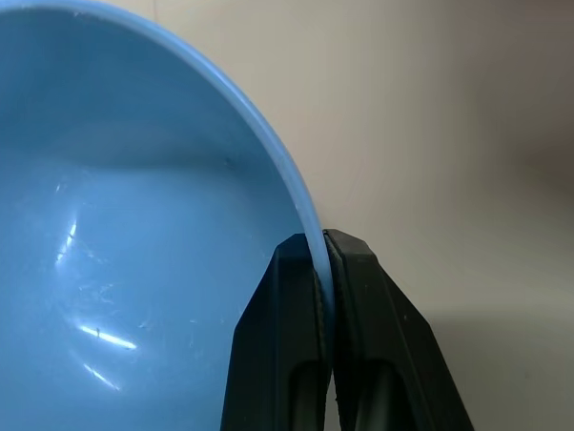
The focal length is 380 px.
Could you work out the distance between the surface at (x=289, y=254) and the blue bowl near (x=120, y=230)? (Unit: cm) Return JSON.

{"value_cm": 7.8}

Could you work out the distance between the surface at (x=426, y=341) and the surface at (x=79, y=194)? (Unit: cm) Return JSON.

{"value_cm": 11.5}

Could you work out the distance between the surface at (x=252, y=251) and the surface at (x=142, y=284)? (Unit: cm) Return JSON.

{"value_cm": 4.4}

